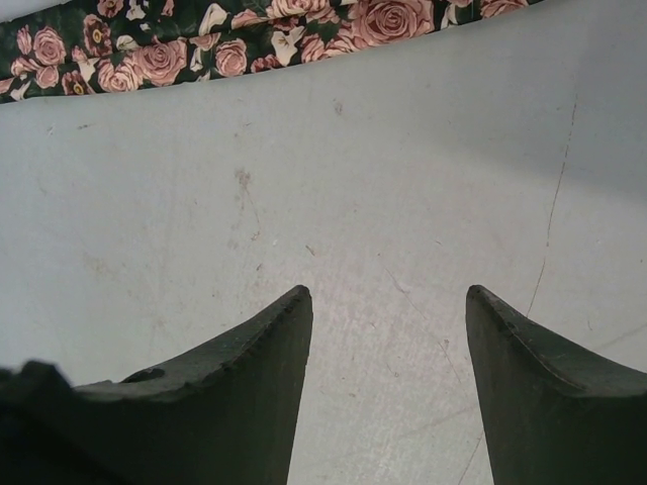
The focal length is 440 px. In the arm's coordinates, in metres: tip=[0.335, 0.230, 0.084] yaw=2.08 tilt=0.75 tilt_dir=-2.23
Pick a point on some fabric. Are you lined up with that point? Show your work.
Fabric: at (91, 45)
Going straight down, the gripper lands at: (440, 249)
Gap right in the image ~ -0.205 m
Gap up in the image ~ 0.111 m
Image right, in the arm's axes = (cos(yaw), sin(yaw)) = (cos(2.08), sin(2.08)) = (-0.487, 0.873)
Image up, in the arm's axes = (-sin(yaw), cos(yaw)) = (-0.873, -0.487)
Move = gap right * image right + gap up * image up = -0.205 * (-0.487, 0.873) + 0.111 * (-0.873, -0.487) = (0.003, -0.233) m
New position = tip + move = (0.335, 0.230) + (0.003, -0.233) = (0.338, -0.003) m
Distance to move = sqrt(0.003**2 + (-0.233)**2) = 0.233 m
Lined up (within 0.02 m)? 0.233 >= 0.02, so no
